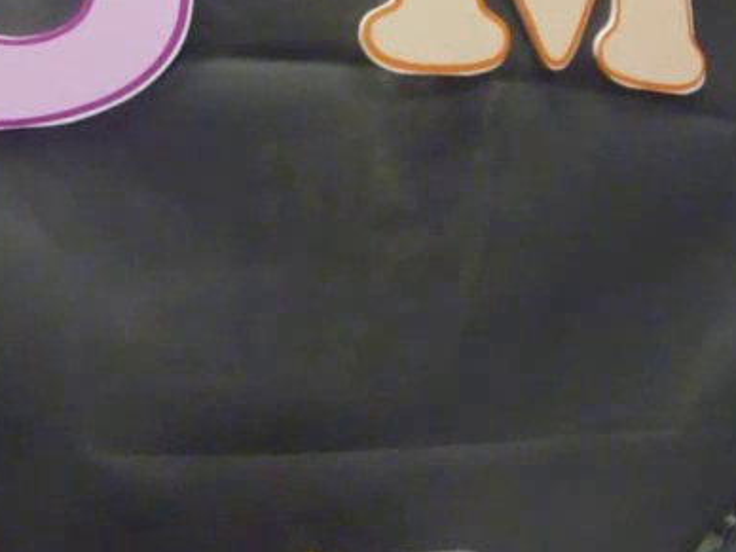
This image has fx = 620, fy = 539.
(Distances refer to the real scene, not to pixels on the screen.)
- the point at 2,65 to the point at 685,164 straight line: 19.1 inches
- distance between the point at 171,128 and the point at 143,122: 0.7 inches
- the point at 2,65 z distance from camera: 11.9 inches
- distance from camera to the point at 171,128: 13.5 inches
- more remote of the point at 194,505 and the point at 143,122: the point at 194,505
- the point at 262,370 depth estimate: 16.7 inches
